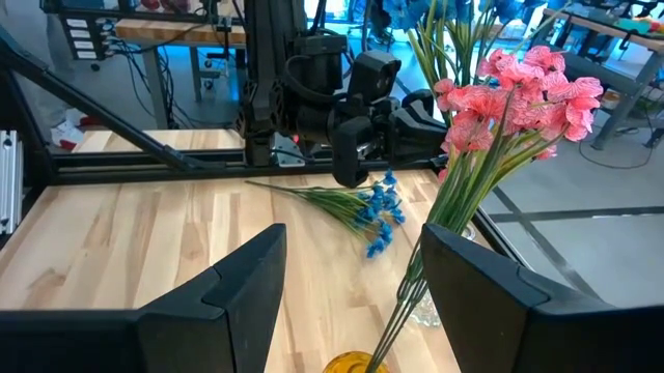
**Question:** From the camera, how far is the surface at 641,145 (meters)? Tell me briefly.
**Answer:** That's 2.92 m.

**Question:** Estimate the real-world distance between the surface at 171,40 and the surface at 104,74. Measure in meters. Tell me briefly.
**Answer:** Just about 1.82 m.

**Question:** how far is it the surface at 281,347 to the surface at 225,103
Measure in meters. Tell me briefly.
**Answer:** Around 2.48 m, point to point.

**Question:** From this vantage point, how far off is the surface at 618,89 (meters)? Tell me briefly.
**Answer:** 2.61 m from the camera.

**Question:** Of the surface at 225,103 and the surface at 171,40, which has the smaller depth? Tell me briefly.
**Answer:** The nearer one is the surface at 171,40.

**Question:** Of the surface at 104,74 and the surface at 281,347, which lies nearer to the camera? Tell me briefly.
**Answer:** Pretty sure it's the surface at 281,347.

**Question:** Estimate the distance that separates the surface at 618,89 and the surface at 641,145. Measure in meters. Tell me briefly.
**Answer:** Around 0.69 m, point to point.

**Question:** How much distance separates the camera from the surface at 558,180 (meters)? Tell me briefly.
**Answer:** 2.34 m.

